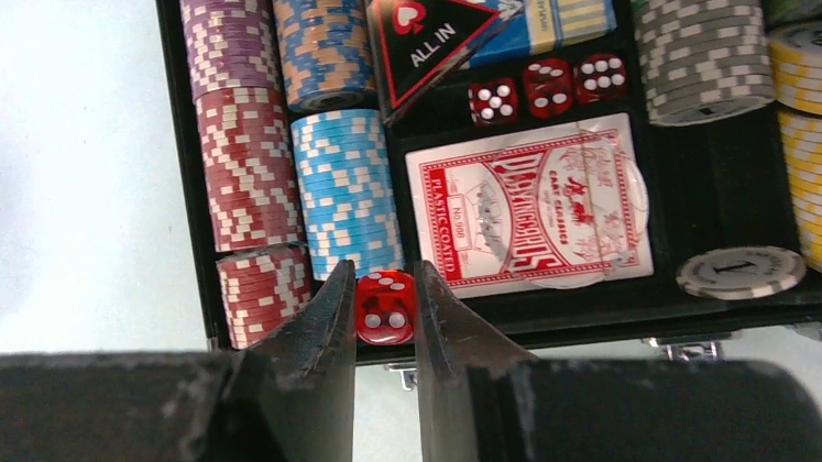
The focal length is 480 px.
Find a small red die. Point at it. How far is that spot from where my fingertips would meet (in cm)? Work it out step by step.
Where the fingertips would meet: at (385, 271), depth ≈ 14.9 cm
Small red die: at (547, 76), depth ≈ 18.9 cm
Ahead = object depth - fingertip depth = 18.9 - 14.9 = 4.0 cm
Right of the fingertips ≈ 6.5 cm
Down from the fingertips ≈ -7.3 cm
Straight-line distance = sqrt(ahead^2 + right^2 + down^2) = sqrt(4.0^2 + 6.5^2 + (-7.3)^2) = 10.6 cm
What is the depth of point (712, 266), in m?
0.182
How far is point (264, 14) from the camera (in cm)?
20.8
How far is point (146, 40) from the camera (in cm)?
25.9
